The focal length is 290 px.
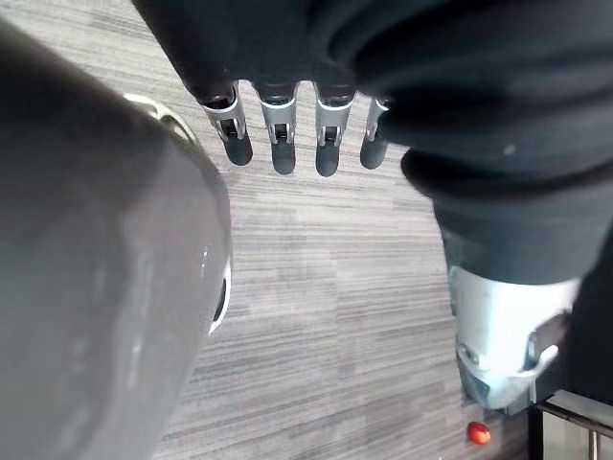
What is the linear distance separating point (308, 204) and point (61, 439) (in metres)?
0.663

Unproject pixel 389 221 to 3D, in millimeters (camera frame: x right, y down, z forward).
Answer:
(209, -49, 828)

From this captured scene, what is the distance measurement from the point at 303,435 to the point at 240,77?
2.677 ft

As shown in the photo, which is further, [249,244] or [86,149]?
[249,244]

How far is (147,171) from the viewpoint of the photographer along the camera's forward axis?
11.1 cm

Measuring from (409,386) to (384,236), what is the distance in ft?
1.450

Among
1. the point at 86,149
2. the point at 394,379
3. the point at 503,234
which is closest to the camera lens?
the point at 503,234

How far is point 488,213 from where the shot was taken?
0.066 m

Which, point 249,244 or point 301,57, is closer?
point 301,57

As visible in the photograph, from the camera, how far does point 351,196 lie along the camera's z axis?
2.563 ft

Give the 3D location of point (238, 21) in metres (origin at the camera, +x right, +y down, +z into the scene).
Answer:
(-0.017, -0.049, 0.065)

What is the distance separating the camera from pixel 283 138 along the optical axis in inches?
5.91

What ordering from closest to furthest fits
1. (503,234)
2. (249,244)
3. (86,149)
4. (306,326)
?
(503,234) < (86,149) < (249,244) < (306,326)

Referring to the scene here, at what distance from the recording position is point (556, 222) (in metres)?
0.062

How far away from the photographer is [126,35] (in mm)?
542

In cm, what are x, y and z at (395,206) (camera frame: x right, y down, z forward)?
(22.8, -9.4, 83.8)

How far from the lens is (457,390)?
92.2 centimetres

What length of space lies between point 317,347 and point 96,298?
695mm

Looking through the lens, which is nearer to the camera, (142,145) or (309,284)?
(142,145)

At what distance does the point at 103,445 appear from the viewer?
0.099 m

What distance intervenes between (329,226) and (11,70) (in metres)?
0.687

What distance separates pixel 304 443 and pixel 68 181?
81.2 cm

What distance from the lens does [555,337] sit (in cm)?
9.0
